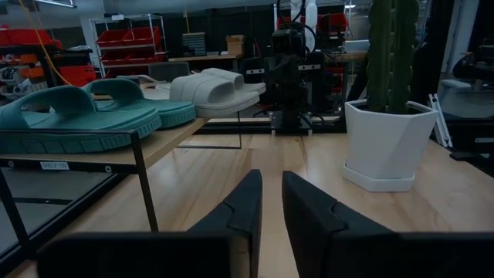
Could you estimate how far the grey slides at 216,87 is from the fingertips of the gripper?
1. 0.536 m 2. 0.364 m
2. 0.364 m
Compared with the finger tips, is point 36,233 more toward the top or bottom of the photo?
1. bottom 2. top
1. bottom
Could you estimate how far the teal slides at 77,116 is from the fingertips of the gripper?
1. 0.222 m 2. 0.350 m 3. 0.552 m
2. 0.350 m
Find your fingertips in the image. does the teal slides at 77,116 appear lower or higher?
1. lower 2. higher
2. higher
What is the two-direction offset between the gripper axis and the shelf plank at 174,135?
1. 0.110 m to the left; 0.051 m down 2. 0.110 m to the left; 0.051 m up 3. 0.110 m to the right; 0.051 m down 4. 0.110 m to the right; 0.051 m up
1. 0.110 m to the left; 0.051 m down
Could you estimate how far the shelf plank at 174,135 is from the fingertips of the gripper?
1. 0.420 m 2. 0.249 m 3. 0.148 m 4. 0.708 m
2. 0.249 m
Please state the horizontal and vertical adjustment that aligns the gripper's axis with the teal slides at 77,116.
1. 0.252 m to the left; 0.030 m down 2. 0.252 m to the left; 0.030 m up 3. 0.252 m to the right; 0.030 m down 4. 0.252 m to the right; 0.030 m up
1. 0.252 m to the left; 0.030 m down
